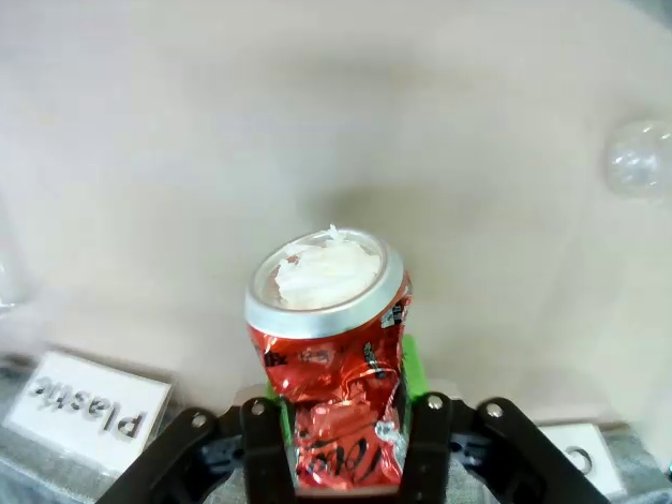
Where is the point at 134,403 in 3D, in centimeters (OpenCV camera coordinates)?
(-13.7, 10.2, 22.6)

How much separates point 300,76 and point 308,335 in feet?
0.481

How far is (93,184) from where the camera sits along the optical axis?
21.2 cm

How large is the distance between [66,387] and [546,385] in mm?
354

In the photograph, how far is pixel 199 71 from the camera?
19.2cm

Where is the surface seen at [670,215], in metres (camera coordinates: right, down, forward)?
(0.244, -0.029, 0.208)

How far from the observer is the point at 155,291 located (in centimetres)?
23.3

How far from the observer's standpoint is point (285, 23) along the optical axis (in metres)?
0.184

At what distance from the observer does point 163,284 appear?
23.1 centimetres

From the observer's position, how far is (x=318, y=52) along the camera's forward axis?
18.9 centimetres

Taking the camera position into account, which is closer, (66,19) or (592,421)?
(66,19)

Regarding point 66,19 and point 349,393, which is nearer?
point 349,393

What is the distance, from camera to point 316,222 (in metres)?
0.218

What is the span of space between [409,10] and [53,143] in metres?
0.236

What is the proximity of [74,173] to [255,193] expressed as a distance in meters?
0.126

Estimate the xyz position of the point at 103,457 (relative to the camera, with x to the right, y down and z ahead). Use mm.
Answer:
(-145, 127, 188)

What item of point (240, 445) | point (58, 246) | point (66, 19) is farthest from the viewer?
point (58, 246)

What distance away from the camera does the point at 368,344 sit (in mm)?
108

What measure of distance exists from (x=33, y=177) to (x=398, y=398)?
268mm

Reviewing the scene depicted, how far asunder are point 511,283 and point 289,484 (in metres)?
0.196

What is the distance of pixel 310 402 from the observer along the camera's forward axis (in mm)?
109

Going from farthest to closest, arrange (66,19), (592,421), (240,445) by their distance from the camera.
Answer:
(592,421) > (66,19) > (240,445)

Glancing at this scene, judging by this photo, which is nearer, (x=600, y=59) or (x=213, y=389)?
(x=600, y=59)
